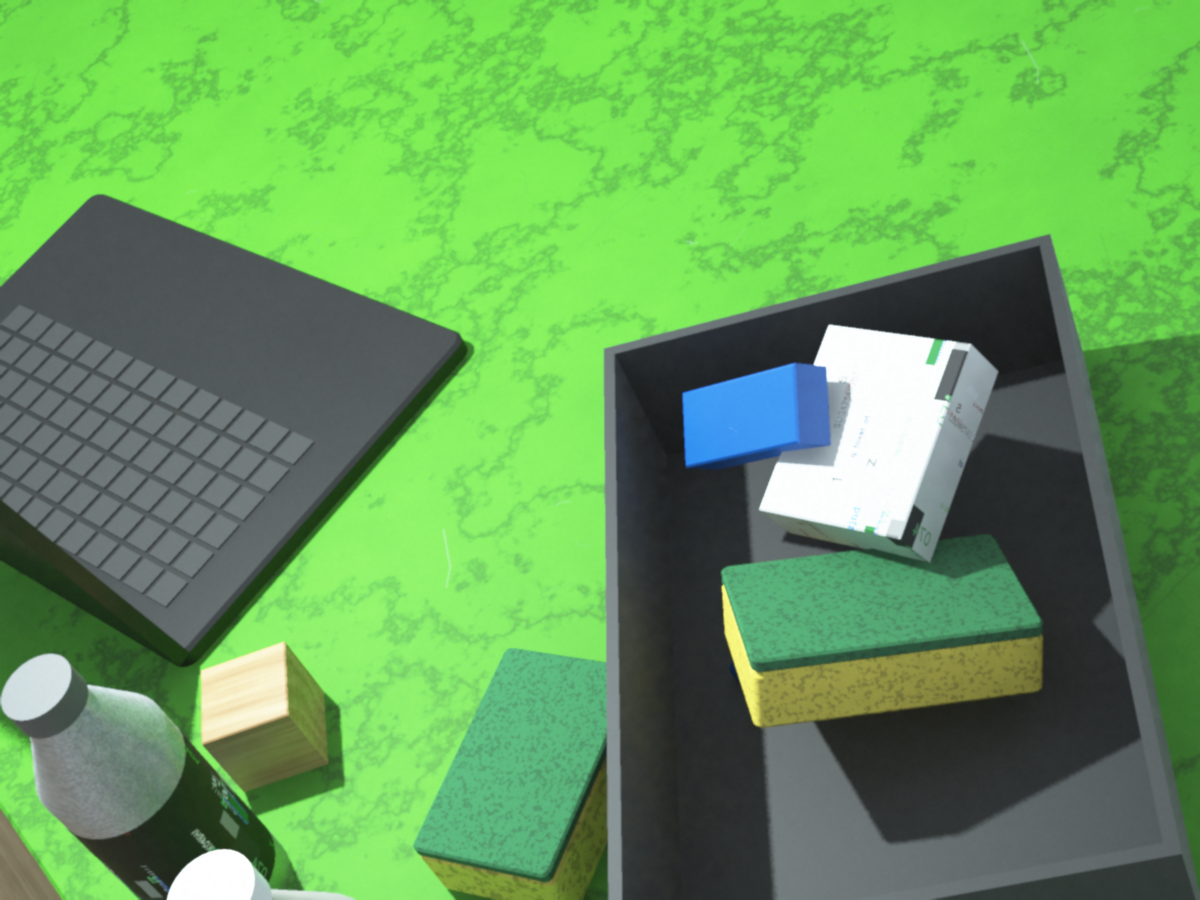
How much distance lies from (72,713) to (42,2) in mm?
801

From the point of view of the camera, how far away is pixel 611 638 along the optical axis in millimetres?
853

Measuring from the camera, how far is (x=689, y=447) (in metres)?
0.925

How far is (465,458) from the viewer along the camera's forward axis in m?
1.056

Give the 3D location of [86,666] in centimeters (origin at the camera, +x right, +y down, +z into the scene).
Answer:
(-25.0, 10.6, 105.5)

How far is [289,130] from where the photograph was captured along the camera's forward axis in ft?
4.218

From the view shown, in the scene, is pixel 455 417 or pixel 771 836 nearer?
pixel 771 836

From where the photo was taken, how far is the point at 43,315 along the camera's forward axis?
123.2cm

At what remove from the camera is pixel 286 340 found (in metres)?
1.142

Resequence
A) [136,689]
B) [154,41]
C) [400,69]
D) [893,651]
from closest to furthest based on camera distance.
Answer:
[893,651]
[136,689]
[400,69]
[154,41]

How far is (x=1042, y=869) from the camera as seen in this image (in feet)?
2.378

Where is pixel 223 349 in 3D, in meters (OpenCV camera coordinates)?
(-0.201, -0.054, 1.156)

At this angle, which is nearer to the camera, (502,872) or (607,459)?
(502,872)

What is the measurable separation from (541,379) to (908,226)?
0.639 ft

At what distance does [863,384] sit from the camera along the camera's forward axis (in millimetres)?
881

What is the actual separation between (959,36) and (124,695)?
0.561 metres

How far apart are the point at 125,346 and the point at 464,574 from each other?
0.291 m
